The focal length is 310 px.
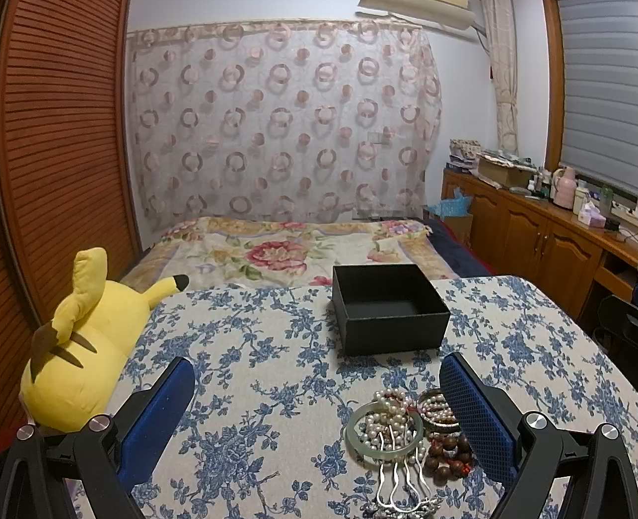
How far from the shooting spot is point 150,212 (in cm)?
209.7

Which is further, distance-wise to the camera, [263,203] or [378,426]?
[263,203]

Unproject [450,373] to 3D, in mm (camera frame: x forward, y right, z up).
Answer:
(100, 49, -42)

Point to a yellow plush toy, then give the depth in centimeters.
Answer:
(80, 356), 42.1 centimeters

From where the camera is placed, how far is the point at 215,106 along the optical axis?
186.8 centimetres

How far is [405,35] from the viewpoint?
1.787 meters

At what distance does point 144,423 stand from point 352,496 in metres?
0.209

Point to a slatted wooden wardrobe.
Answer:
(21, 131)

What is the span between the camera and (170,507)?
0.167 m

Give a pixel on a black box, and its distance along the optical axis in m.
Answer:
[388, 306], 0.443 m

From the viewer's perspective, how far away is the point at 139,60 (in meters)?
1.596

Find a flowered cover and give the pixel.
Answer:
[279,251]

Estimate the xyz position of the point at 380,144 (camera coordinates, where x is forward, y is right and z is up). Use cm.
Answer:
(213.2, 45.6, 85.7)

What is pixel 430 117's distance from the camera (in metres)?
2.064

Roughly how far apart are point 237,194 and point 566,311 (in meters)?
2.218

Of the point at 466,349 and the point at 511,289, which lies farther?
the point at 511,289

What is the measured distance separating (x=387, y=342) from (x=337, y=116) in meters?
2.024

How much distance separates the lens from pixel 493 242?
173.0 cm

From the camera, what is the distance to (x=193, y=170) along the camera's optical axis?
2.031m

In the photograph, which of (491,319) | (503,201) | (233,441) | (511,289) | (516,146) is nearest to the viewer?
(233,441)

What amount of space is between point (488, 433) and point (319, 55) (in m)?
2.303

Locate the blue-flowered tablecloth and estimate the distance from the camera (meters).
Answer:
(268, 331), 0.392 meters
